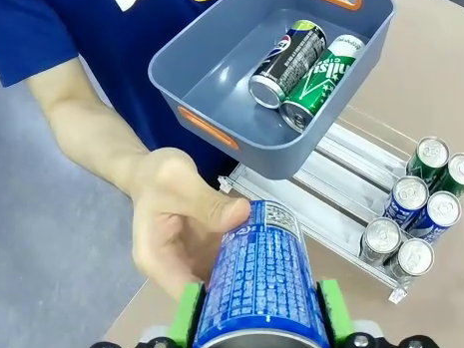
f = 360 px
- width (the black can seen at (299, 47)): 4.7 cm
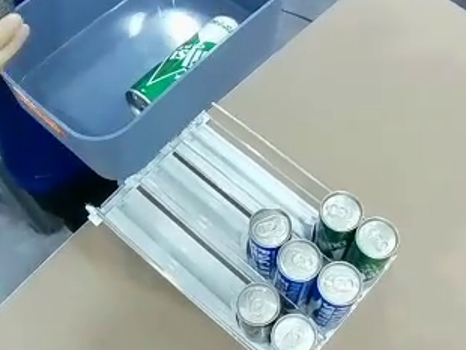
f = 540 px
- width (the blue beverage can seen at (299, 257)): 4.4 cm
